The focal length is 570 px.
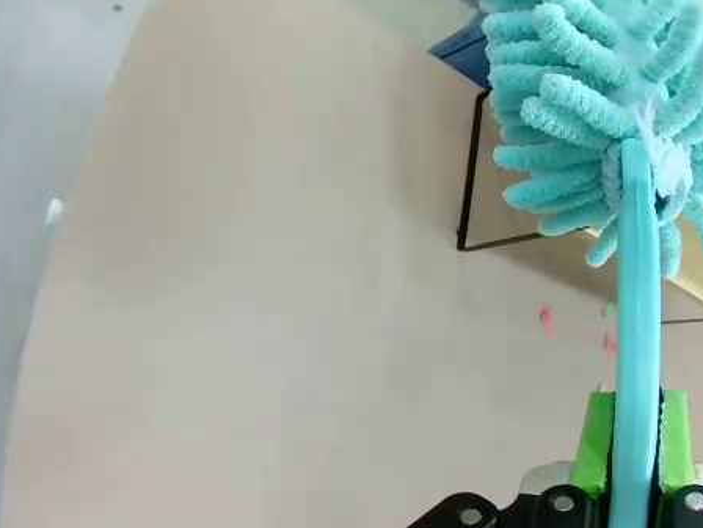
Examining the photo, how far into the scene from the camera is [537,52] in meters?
0.15

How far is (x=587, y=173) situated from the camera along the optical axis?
0.15 m

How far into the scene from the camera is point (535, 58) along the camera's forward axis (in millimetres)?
153

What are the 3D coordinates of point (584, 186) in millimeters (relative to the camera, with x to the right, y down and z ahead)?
(69, -24, 158)

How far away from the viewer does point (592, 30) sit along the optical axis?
14.3cm

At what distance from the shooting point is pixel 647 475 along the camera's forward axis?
10.6cm

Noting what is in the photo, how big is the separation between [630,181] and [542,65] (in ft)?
0.15

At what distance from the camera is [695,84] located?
133mm

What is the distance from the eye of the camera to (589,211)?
0.537 ft

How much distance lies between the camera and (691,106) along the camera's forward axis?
13.3 centimetres

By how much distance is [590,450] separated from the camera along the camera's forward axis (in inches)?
4.57

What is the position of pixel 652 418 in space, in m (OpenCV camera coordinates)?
(0.068, 0.035, 0.112)

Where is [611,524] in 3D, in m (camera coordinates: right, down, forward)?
(0.056, 0.056, 0.105)
